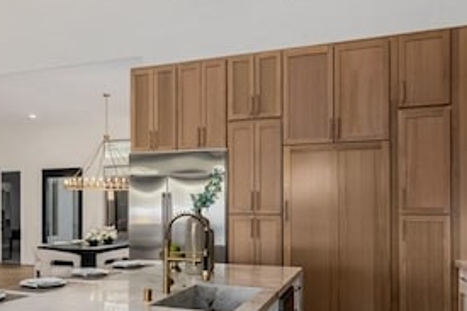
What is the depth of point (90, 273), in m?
2.954
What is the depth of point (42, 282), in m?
2.501
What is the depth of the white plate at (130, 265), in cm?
343.2
